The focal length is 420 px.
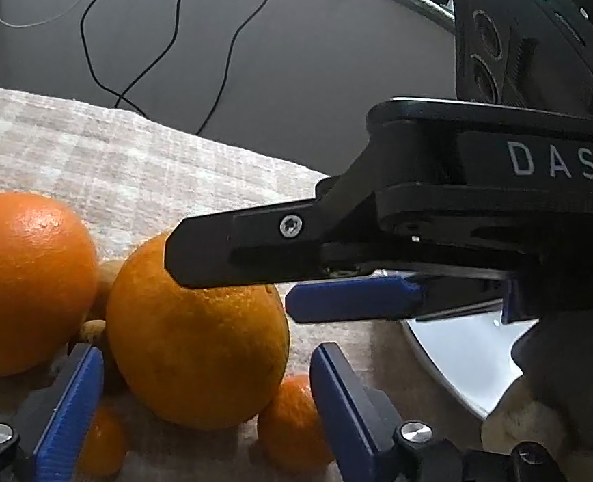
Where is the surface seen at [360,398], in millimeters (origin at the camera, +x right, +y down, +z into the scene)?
(16, 36, 92)

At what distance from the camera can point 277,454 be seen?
14.5cm

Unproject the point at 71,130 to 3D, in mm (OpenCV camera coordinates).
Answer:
(-149, -76, 248)

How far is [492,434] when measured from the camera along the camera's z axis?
0.356 feet

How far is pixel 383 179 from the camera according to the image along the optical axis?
67 millimetres

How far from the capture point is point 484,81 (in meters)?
0.137

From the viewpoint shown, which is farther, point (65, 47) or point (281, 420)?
point (65, 47)

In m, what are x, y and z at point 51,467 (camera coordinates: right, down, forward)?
(-0.046, 0.045, 0.063)

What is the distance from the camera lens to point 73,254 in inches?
5.09

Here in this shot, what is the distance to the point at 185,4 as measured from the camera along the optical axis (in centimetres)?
46.1

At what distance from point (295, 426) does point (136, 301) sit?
74mm

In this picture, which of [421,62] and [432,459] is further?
[421,62]

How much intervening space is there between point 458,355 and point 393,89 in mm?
479

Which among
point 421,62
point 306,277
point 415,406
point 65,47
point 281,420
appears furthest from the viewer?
point 421,62

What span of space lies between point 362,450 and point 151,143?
257mm

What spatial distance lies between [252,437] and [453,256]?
119mm

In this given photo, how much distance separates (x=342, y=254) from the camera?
8.3 centimetres

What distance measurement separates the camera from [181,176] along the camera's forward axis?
0.877ft

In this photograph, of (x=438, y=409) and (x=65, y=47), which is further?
(x=65, y=47)

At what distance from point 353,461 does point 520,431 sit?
5.5cm

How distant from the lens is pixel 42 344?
0.393 ft

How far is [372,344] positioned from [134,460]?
0.150 meters

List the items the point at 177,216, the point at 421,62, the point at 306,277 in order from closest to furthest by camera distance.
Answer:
the point at 306,277
the point at 177,216
the point at 421,62
